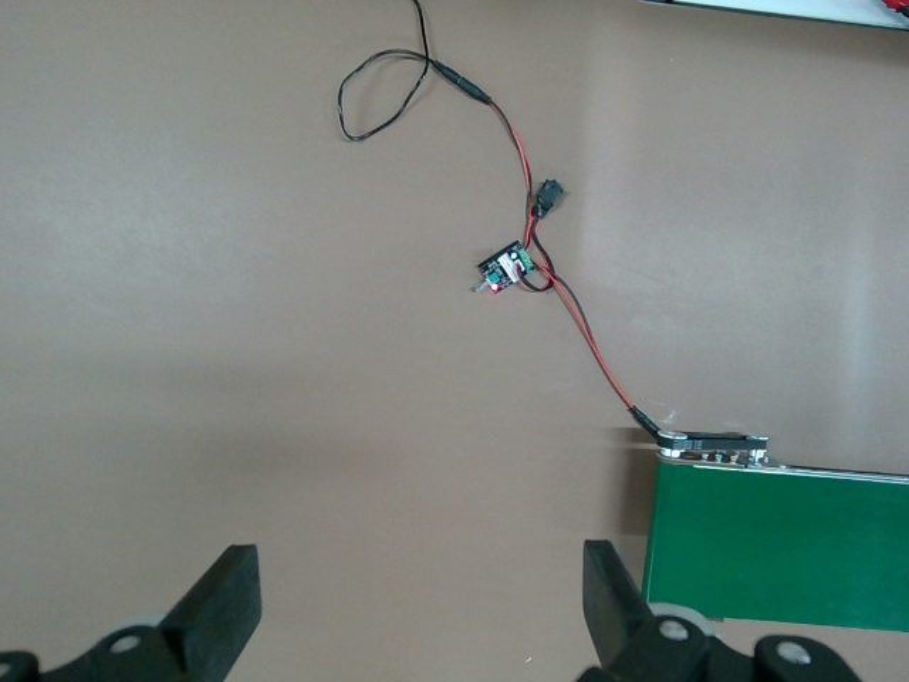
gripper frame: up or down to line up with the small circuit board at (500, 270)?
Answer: up
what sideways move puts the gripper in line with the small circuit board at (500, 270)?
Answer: right: 0.052 m
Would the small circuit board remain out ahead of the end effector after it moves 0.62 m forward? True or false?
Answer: false
